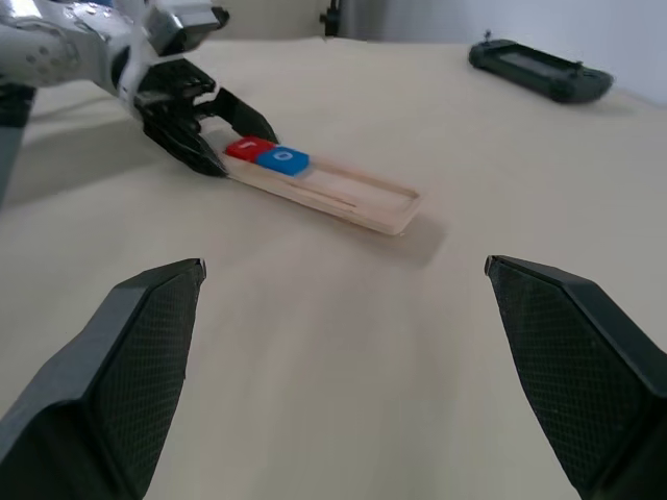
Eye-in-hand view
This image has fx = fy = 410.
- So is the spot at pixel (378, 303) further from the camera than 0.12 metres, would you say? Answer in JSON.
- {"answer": true}
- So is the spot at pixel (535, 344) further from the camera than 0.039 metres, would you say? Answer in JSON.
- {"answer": true}
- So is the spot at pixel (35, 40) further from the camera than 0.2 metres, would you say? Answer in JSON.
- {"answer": true}
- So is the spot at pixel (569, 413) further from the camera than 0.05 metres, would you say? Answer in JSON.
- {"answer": true}
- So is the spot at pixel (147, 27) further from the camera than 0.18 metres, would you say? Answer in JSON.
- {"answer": true}
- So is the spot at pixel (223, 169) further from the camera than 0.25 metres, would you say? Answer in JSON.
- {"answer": true}
